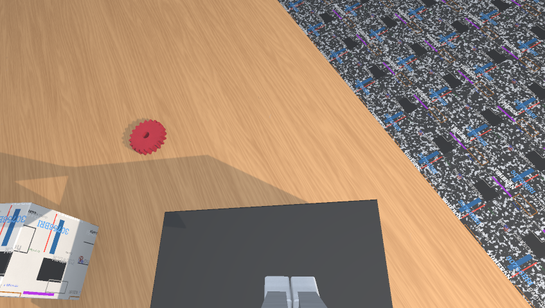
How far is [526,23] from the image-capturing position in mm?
1250

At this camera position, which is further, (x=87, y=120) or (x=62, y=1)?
(x=62, y=1)

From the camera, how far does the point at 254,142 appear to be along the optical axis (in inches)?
13.23

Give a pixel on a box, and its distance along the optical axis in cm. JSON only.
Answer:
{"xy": [43, 252], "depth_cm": 26.7}

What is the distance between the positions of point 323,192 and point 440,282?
11.4cm

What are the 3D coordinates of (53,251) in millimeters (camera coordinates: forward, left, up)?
(275, 186, -83)

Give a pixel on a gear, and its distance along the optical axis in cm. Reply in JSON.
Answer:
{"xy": [148, 136], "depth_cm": 35.6}

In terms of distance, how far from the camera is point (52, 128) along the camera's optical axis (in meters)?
0.405

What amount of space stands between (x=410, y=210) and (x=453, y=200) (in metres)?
0.879

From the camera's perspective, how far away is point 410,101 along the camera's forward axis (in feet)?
3.950

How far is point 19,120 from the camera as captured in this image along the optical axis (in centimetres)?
42.3

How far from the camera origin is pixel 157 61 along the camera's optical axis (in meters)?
0.419

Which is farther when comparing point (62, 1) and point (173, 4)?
point (62, 1)

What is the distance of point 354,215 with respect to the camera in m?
0.196

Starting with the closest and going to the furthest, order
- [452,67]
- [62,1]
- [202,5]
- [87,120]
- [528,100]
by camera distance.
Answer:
[87,120], [202,5], [62,1], [528,100], [452,67]

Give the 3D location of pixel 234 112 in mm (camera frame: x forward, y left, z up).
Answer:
(358, 42, 46)

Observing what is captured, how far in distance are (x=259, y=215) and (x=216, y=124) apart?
172 millimetres

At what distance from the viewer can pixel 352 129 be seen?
0.319m

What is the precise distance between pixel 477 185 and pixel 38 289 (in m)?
1.134
